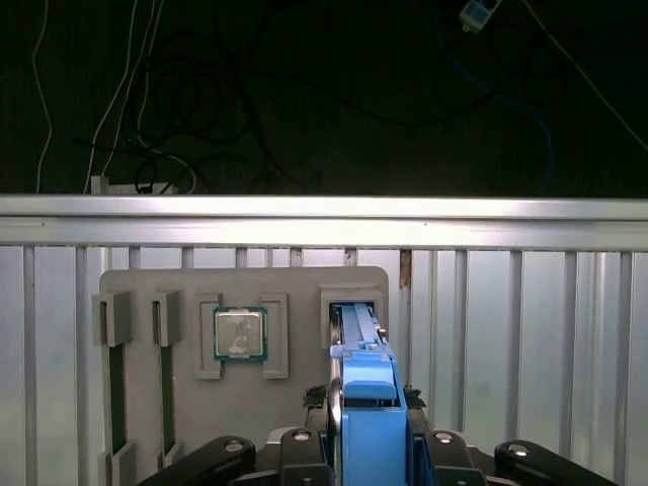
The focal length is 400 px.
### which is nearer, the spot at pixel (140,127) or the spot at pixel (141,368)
spot at pixel (141,368)

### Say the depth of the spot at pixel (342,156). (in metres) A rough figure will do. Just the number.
1.11

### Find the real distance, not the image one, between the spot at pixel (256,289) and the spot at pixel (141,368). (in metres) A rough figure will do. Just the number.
0.10

